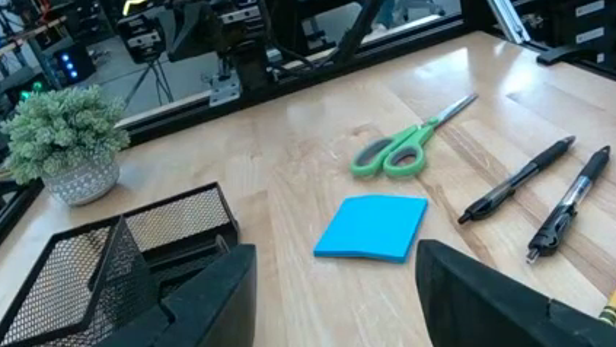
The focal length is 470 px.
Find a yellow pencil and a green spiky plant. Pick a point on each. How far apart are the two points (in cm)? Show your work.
Yellow pencil: pixel (612, 309), depth ≈ 25.3 cm
Green spiky plant: pixel (61, 131), depth ≈ 55.5 cm
Difference in the image plane ≈ 46.2 cm
Depth difference = 55.5 - 25.3 = 30.2 cm
Distance = √(difference in the image plane² + depth difference²) = √(46.2² + 30.2²) = 55.2 cm
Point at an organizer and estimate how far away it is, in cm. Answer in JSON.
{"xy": [114, 264], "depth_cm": 28.1}
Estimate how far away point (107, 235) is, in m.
0.312
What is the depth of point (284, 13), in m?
1.097
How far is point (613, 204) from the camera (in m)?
0.326
